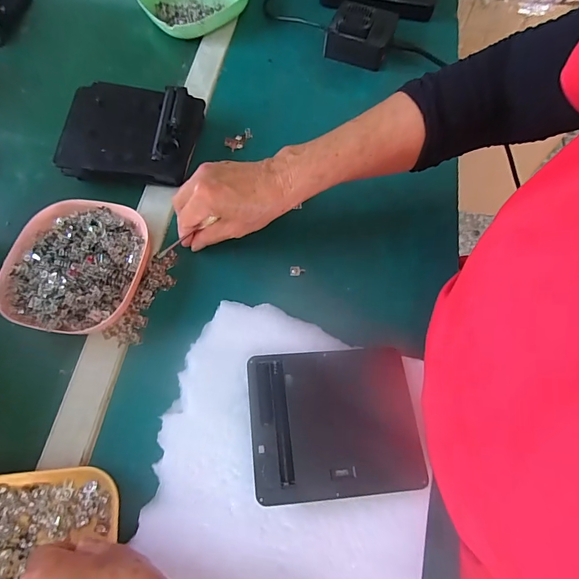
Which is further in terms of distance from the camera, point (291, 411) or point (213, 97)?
point (213, 97)

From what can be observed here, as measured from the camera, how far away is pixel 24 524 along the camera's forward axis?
0.292 metres

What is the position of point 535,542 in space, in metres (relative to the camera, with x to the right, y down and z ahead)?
(0.135, 0.139, 0.224)

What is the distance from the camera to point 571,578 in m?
0.202

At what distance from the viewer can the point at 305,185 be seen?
0.343m

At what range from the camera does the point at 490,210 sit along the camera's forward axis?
1279 mm

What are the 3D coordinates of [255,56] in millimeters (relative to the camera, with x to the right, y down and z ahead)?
(-46, -305, 513)

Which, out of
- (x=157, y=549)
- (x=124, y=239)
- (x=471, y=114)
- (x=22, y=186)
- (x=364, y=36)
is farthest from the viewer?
(x=364, y=36)

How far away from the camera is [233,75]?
19.82 inches

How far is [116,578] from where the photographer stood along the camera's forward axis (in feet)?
0.709

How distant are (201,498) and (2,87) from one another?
535mm

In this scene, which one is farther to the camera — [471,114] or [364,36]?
[364,36]

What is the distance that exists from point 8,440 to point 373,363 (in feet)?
1.070

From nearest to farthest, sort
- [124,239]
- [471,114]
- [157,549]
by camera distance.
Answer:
[157,549] < [471,114] < [124,239]

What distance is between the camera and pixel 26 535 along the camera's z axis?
0.289 meters

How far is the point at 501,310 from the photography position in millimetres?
254

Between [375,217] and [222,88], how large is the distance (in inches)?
10.18

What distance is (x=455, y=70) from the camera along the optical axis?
1.103 feet

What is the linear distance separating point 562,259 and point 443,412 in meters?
0.137

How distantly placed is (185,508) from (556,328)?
278 millimetres

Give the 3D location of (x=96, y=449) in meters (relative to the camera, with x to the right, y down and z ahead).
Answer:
(-0.161, 0.134, 0.319)

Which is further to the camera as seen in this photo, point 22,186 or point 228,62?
point 228,62

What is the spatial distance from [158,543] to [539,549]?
24.6cm
